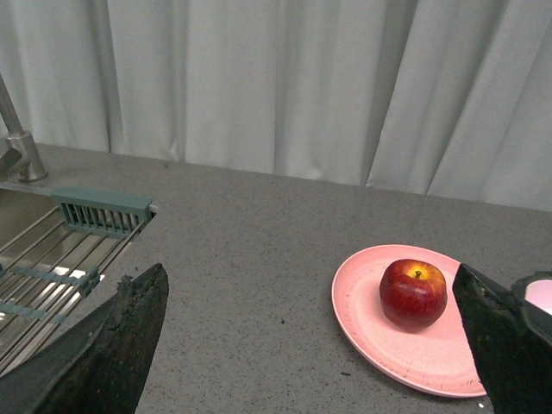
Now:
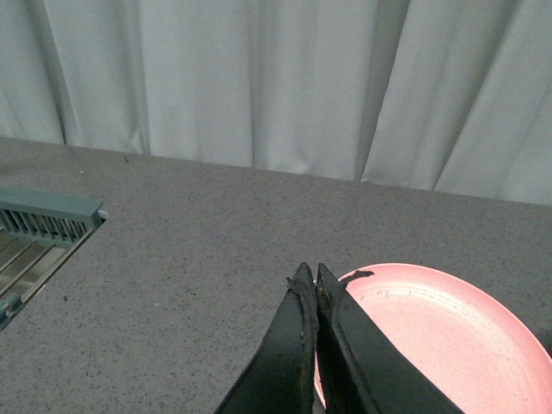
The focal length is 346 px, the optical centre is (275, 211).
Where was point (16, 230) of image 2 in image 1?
[75, 223]
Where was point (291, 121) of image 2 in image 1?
[308, 134]
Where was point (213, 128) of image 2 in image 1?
[242, 140]
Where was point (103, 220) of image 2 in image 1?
[154, 213]
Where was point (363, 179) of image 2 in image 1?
[367, 185]
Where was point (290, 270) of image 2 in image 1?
[312, 251]
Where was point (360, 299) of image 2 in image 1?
[370, 272]
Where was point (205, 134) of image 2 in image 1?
[235, 144]
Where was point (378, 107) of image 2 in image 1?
[380, 124]
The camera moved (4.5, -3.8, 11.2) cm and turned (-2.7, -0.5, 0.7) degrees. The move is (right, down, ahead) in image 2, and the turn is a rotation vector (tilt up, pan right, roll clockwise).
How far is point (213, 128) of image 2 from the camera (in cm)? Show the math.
Match in image 1: (242, 140)
Lens distortion: small
Without the rotation = (242, 140) rotated by (2.7, 0.5, -0.7) degrees = (244, 123)
Disparity in x = 244 - 213 = 31 px
Pixels from centre = 244 - 275 = -31 px
Depth = (focal length · move right - pixels from centre · move ahead) / disparity = (346 · 4.5 - (-31) · 11.2) / 31 = (1557 - (-347.2)) / 31 = 1904.2 / 31 = 61.4 cm
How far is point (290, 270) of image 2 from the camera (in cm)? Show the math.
Match in image 1: (312, 251)
Lens distortion: small
Without the rotation = (312, 251) rotated by (2.7, 0.5, -0.7) degrees = (315, 234)
Disparity in y = 234 - 270 = -36 px
Pixels from centre = 234 - 211 = 23 px
Depth = (focal length · move down - pixels from centre · move ahead) / disparity = (346 · (-3.8) - 23 · 11.2) / (-36) = (-1314.8 - 257.6) / (-36) = -1572.4 / (-36) = 43.7 cm
